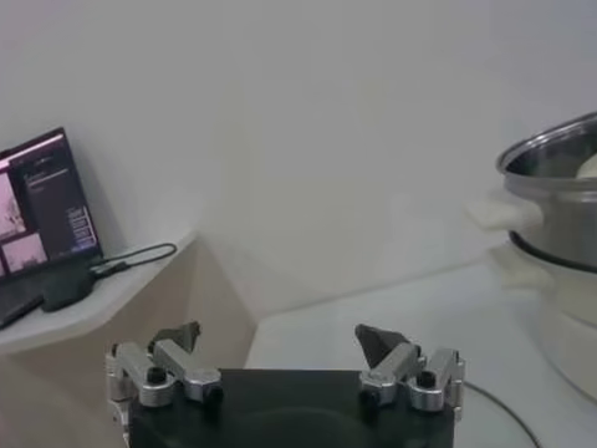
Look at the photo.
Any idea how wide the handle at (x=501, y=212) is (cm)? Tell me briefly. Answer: I'd say 6.4 centimeters.
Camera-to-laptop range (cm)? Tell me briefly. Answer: Maybe 78.0 centimeters.
